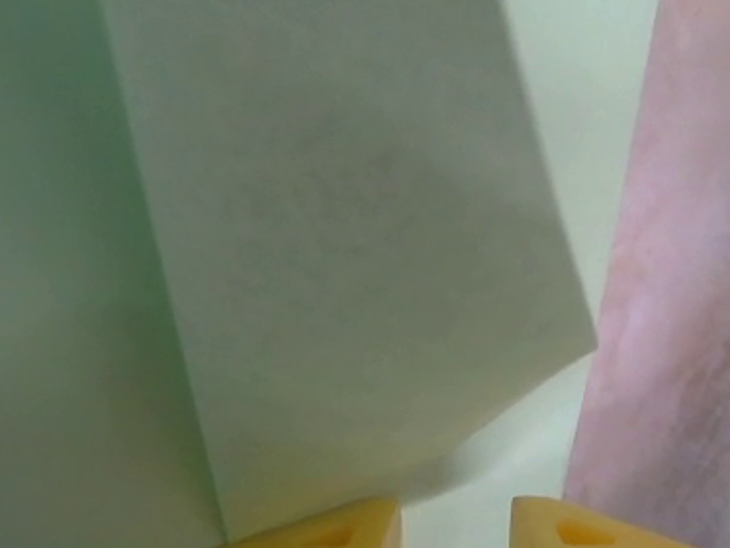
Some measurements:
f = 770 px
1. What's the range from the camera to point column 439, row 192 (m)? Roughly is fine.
around 0.08 meters
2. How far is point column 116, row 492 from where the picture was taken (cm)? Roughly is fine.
around 7 centimeters
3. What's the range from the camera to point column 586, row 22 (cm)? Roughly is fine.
around 8 centimeters
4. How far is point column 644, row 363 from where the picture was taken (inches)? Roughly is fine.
around 5 inches
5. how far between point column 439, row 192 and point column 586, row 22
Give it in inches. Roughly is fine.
around 1 inch
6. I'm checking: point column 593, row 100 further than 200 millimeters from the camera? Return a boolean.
false
